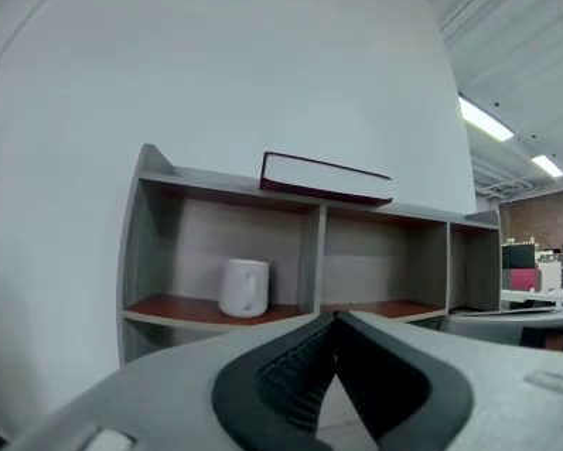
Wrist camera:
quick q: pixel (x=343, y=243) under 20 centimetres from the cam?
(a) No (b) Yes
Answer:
(a) No
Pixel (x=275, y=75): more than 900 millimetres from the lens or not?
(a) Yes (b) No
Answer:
(b) No
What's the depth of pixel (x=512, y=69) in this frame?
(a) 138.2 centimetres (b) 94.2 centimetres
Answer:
(b) 94.2 centimetres
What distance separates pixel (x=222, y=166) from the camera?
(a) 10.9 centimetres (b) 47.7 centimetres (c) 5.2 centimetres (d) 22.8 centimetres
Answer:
(b) 47.7 centimetres
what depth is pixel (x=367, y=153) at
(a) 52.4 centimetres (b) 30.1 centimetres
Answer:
(a) 52.4 centimetres
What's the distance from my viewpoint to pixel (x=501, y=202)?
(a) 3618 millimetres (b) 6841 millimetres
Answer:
(a) 3618 millimetres
